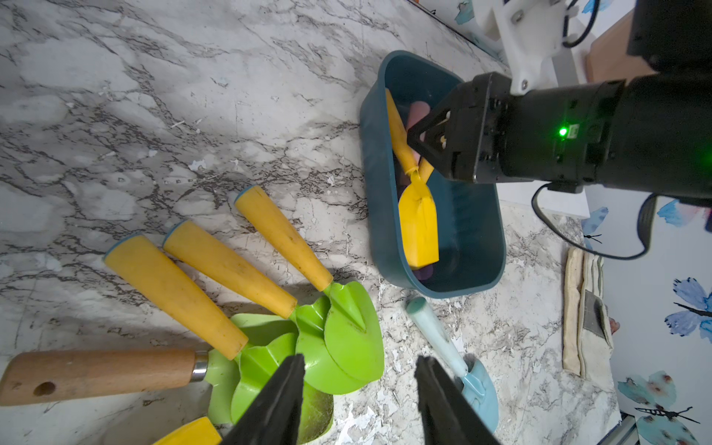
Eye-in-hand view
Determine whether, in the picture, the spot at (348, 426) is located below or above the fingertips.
below

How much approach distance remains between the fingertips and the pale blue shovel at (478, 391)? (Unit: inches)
~4.9 inches

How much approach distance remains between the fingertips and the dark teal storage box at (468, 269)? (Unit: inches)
~7.6 inches

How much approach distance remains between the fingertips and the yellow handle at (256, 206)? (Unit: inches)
~4.9 inches

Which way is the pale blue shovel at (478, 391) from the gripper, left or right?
right

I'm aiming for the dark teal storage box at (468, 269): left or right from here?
right

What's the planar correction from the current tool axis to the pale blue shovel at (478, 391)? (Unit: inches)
right by 5.8 inches, then down by 8.6 inches

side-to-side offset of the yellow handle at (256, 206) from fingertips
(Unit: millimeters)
left by 83 millimeters

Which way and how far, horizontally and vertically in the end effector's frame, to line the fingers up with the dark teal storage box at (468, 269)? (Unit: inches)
right by 5.4 inches, then down by 3.9 inches

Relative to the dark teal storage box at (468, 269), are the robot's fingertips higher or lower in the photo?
lower

